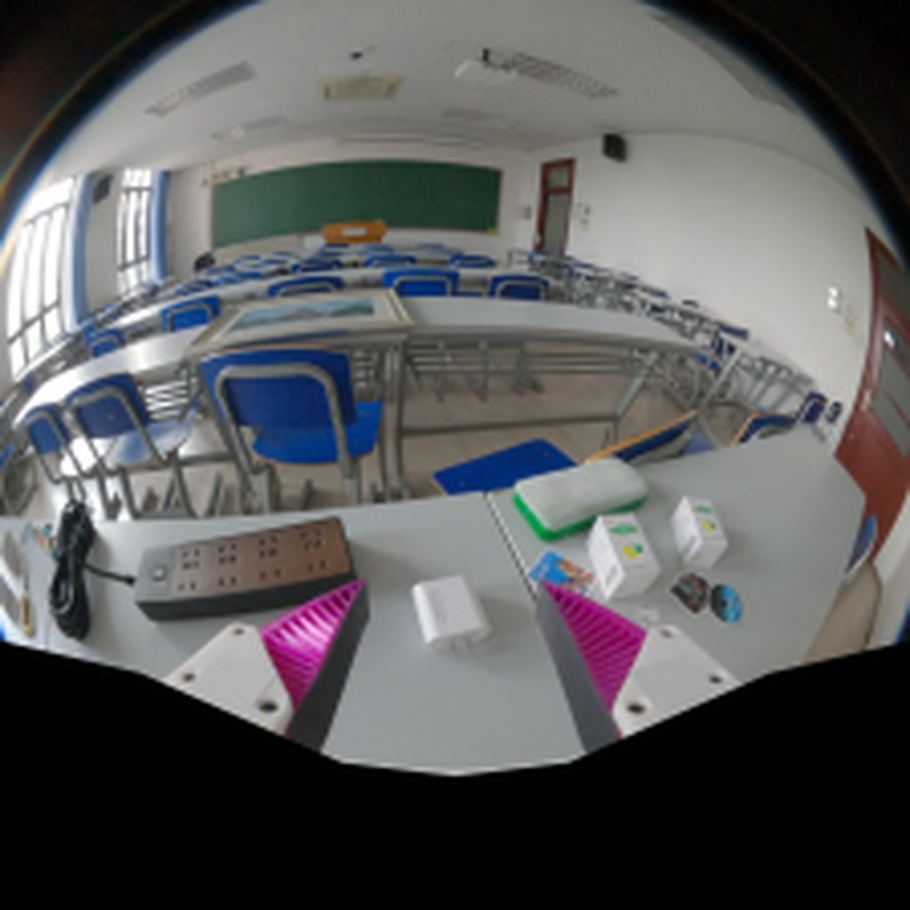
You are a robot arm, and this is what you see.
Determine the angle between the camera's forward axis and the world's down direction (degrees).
around 53°
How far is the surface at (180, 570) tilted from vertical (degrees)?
around 86°
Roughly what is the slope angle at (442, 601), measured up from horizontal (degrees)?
around 3°
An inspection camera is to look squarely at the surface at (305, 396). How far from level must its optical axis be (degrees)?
around 11°
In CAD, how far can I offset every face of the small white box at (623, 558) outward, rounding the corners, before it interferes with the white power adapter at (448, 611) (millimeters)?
around 116 mm
